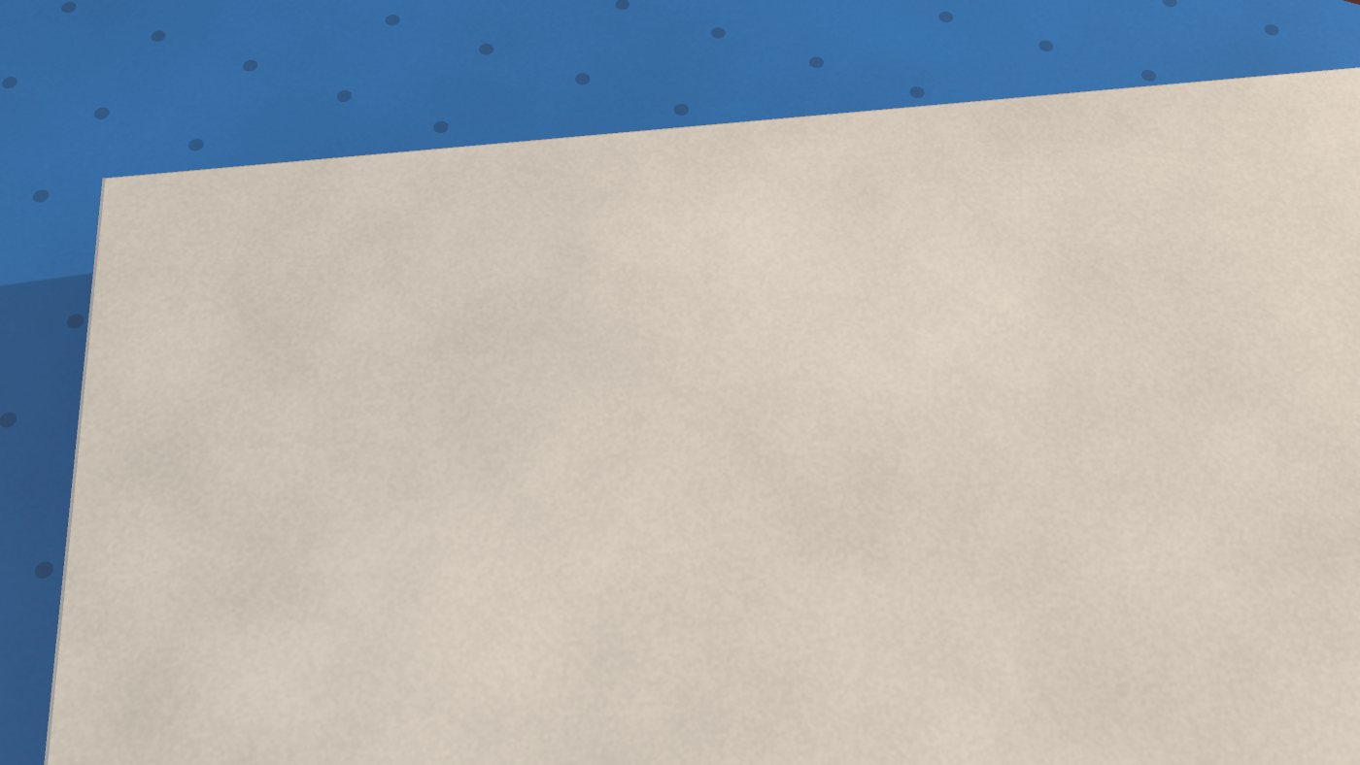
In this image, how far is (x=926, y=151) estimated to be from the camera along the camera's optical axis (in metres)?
0.206

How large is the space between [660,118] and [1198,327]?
0.100 meters

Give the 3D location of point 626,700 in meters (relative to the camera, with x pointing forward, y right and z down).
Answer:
(0.167, -0.007, 0.040)

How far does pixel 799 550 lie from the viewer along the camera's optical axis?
17.6 centimetres

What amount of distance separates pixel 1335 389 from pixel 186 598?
0.159m

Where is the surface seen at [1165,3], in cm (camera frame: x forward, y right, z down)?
(25.4, 9.3, -7.2)

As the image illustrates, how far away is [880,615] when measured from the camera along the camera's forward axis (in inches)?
6.78

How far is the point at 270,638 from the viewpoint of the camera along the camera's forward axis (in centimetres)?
17.0

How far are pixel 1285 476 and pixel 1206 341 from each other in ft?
0.073

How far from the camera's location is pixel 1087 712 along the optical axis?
167 millimetres

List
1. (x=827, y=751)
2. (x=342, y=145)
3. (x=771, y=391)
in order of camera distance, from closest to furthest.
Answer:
(x=827, y=751)
(x=771, y=391)
(x=342, y=145)

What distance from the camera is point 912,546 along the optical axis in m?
0.176

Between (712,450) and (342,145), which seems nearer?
(712,450)

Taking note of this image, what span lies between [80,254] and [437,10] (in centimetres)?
7.9

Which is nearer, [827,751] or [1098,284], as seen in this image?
[827,751]

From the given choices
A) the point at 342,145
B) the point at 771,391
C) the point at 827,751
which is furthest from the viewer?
the point at 342,145

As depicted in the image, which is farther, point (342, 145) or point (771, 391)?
point (342, 145)

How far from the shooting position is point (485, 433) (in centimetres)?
18.4

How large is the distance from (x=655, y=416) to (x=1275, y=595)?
0.085 m

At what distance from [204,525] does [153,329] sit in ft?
0.106

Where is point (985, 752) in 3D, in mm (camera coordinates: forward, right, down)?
(164, 38, 46)

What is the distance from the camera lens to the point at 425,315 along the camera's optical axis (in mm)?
192

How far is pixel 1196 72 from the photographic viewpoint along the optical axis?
24.6 cm
